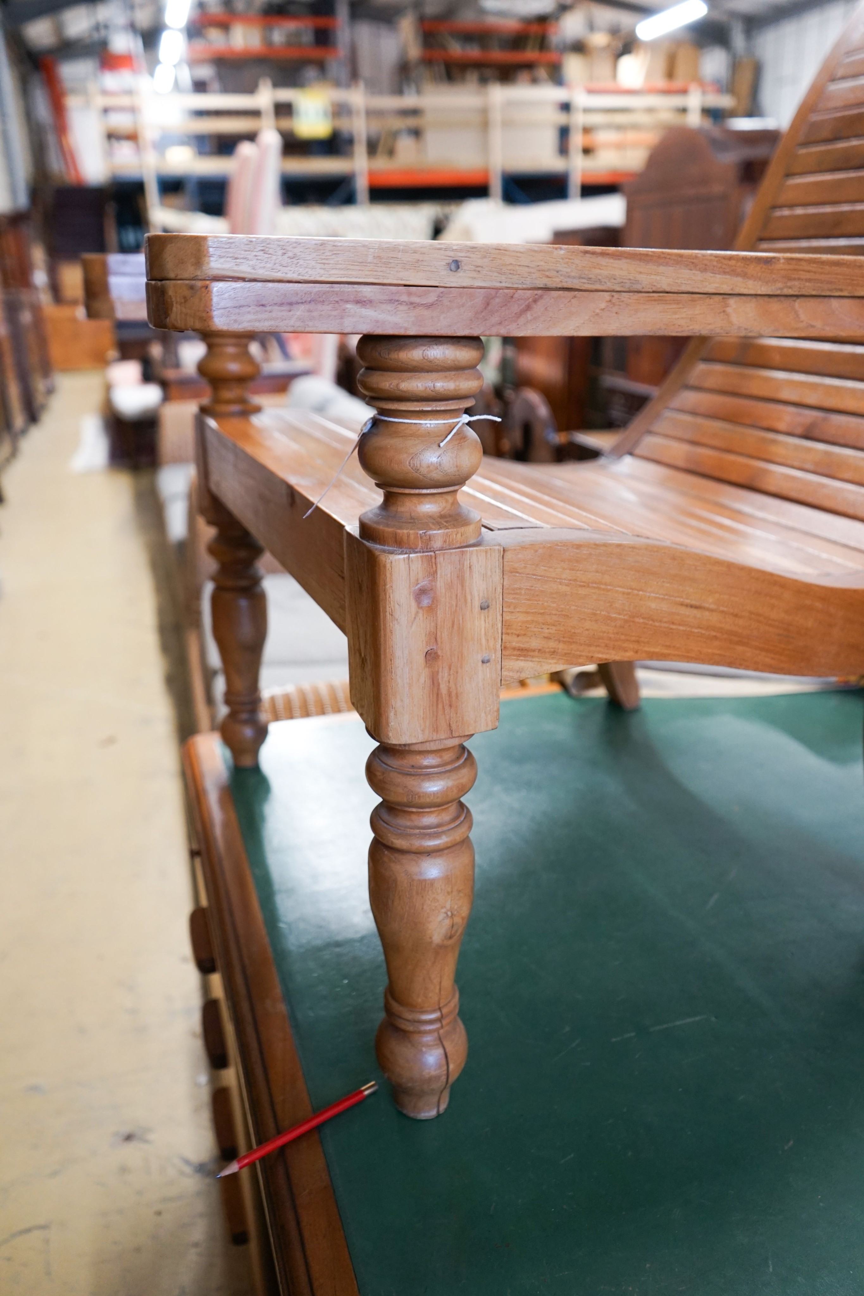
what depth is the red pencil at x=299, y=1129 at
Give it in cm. Roughly 104.3 cm
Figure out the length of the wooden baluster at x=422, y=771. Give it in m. Roughly 0.500 m
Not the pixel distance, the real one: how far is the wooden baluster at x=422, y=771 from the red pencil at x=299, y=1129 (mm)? Roughly 297 mm
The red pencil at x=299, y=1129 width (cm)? Roughly 0.7 cm
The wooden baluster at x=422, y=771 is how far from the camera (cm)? Roughly 93.8 cm
